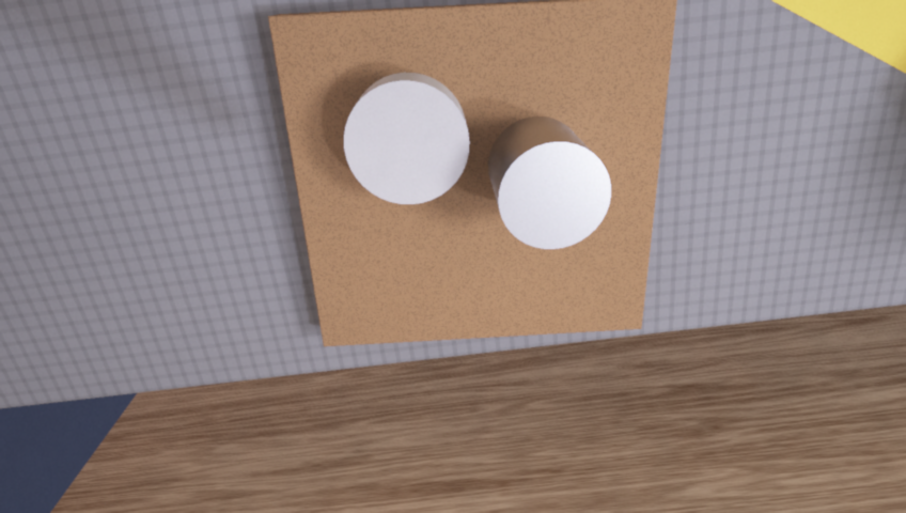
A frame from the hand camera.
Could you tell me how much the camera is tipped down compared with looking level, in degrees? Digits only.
65
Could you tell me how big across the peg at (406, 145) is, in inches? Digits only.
2.1
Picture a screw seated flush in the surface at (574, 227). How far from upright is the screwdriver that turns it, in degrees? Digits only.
0
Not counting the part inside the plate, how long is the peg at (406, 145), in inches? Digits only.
1.0
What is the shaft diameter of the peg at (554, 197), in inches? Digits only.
1.8
